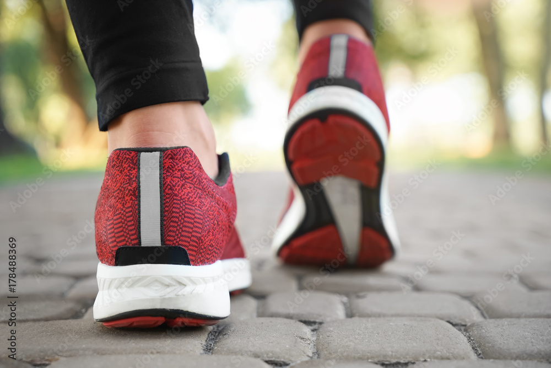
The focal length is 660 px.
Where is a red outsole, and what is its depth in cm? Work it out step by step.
Location: (328, 161)
Edge pixels: (333, 115), (336, 266)
Apparent size = √((336 − 333)² + (266 − 115)²) = 151 px
Physical size ≈ 10.8 cm
Depth = focal length × physical size / apparent size = 660 × 10.8 / 151 = 47.2 cm
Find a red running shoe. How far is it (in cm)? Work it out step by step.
Location: (336, 161)
Edge pixels: (335, 266), (340, 34)
Apparent size = √((340 − 335)² + (266 − 34)²) = 232 px
Physical size ≈ 16.8 cm
Depth = focal length × physical size / apparent size = 660 × 16.8 / 232 = 47.8 cm
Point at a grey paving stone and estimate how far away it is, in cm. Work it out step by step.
Location: (101, 340)
Edge pixels: (19, 340), (205, 340)
Apparent size = 205 − 19 = 186 px
Physical size ≈ 9.9 cm
Depth = focal length × physical size / apparent size = 660 × 9.9 / 186 = 35.1 cm
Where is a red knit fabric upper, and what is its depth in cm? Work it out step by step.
Location: (181, 208)
Edge pixels: (98, 199), (235, 217)
Apparent size = √((235 − 98)² + (217 − 199)²) = 138 px
Physical size ≈ 7.5 cm
Depth = focal length × physical size / apparent size = 660 × 7.5 / 138 = 35.9 cm
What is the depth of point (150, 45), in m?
0.358
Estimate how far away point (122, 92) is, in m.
0.358
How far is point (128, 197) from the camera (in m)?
0.352
